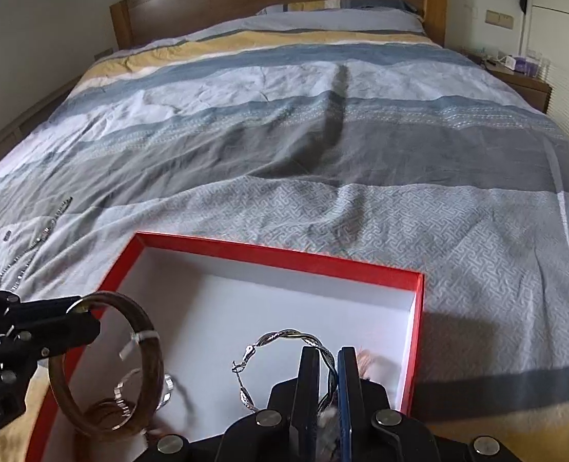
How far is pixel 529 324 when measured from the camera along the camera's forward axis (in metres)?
0.145

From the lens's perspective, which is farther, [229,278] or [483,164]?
[483,164]

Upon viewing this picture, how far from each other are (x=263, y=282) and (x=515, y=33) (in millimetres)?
1979

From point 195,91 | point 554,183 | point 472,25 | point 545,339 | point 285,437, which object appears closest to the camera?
point 285,437

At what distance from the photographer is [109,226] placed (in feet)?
1.006

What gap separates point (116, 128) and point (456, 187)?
646 millimetres

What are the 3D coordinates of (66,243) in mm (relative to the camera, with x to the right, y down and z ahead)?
(-261, 4, 312)

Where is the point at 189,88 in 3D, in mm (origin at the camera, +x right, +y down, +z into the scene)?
(-244, -358, 710)

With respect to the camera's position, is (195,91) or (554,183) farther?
(195,91)

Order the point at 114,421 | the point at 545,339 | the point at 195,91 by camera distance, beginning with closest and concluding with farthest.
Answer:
the point at 545,339 → the point at 114,421 → the point at 195,91

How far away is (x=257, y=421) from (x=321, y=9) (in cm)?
156.7

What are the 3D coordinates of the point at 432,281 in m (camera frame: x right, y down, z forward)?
(0.097, 0.032, 0.190)

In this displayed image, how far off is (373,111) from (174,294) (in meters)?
0.356

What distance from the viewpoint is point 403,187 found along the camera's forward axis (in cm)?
26.9

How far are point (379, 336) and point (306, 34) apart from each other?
1256 mm

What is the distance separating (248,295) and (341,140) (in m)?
0.225

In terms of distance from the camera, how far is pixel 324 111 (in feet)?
1.335

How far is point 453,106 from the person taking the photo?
412mm

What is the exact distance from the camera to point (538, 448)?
9.4 cm

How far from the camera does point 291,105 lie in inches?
18.06

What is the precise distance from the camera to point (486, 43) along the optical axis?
127.0cm

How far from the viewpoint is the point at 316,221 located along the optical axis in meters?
0.246

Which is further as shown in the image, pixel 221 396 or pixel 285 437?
pixel 221 396
